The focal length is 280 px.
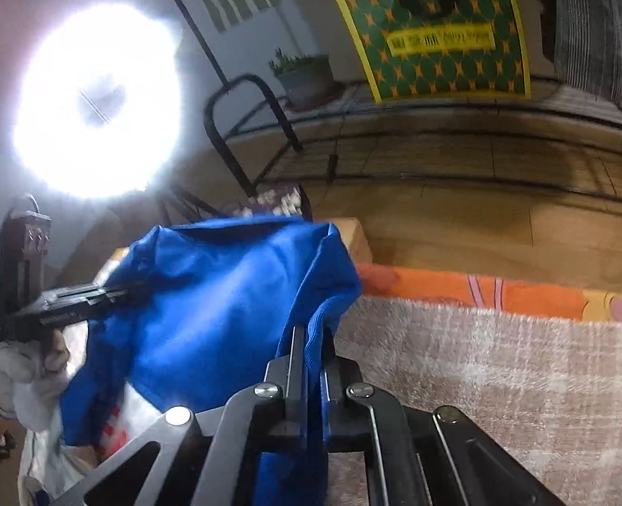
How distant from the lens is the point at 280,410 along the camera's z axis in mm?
71

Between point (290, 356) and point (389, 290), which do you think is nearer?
point (290, 356)

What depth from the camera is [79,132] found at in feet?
0.95

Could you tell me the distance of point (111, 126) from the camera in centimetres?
30.6

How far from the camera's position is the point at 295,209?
0.47 metres

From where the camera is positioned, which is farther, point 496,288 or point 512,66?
point 512,66

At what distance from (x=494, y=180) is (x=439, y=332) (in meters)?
0.61

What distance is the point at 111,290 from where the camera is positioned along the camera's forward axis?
21.0cm

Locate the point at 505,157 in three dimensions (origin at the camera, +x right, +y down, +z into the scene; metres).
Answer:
(0.526, -0.261, 0.612)

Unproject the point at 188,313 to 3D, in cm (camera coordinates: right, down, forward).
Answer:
(-8.9, 4.4, 19.1)

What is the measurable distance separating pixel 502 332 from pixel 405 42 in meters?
0.52

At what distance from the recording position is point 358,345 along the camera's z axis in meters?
0.14

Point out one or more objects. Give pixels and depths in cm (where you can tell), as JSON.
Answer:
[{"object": "ring light", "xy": [97, 99]}, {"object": "floor", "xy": [464, 198], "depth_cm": 58.5}]

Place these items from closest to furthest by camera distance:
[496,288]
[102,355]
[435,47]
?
[496,288] → [102,355] → [435,47]

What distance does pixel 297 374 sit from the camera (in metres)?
0.09

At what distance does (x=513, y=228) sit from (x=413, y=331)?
0.53 meters

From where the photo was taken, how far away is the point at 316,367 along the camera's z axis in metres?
0.10

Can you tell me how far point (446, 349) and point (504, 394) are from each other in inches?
1.43
